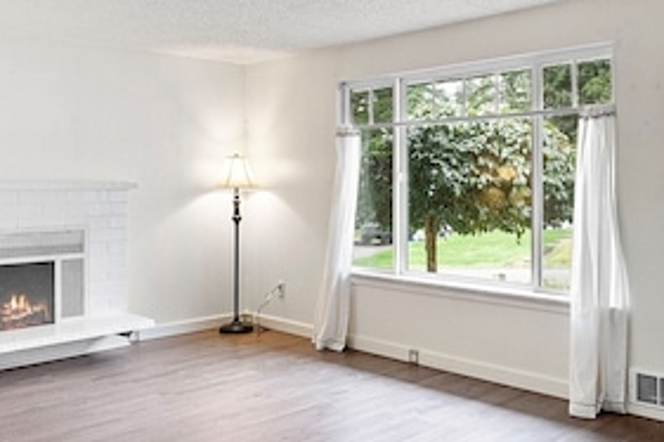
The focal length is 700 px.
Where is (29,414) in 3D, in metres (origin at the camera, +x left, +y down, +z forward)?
(1.71, 1.13, 4.43)

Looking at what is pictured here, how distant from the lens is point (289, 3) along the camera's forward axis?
14.6 feet

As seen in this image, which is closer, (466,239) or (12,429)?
(12,429)

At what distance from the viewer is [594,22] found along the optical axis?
4010 mm

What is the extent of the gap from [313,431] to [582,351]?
1.61 metres

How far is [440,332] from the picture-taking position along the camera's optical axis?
16.5ft

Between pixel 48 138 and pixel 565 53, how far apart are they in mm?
3996

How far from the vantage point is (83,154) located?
602 cm

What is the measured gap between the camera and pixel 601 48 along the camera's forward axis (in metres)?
4.04

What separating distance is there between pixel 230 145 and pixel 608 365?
13.6 feet

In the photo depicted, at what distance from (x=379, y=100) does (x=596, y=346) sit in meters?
2.71

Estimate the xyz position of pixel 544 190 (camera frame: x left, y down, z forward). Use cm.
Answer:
(-142, -21, 447)

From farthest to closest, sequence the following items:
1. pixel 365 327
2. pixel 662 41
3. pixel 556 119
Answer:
pixel 365 327
pixel 556 119
pixel 662 41

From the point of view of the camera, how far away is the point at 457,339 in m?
4.92

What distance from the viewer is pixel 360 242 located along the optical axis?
5.82 m

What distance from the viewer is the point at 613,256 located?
154 inches

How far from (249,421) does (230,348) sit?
6.14 ft

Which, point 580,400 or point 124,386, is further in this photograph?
point 124,386

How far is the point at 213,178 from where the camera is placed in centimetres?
672

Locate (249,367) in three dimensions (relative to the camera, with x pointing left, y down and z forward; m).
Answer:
(0.57, 1.08, 5.31)

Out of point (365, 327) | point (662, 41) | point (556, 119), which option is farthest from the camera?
point (365, 327)

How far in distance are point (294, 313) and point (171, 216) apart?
1.38 metres

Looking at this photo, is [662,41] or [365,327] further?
[365,327]
